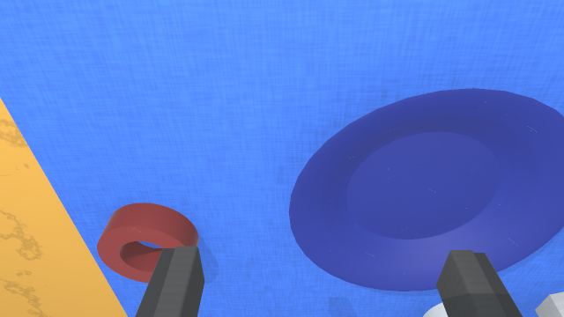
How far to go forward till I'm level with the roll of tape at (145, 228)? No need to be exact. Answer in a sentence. In the pointing direction, the distance still to close between the jaws and the roll of tape at (145, 228) is 8 cm.
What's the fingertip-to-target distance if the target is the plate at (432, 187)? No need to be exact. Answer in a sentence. The Euclidean distance from the gripper fingertips to the plate at (432, 187) is 12 cm.
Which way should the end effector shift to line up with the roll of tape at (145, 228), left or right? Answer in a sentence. The roll of tape at (145, 228) lies to the gripper's left.
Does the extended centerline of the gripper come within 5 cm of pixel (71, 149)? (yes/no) no
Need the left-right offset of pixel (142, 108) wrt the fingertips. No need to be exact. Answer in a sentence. The sideways correction needed to align the end effector with pixel (142, 108) is 8 cm to the left.
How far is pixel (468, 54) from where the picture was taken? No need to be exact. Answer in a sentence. The camera sees pixel (468, 54) at a depth of 16 cm.
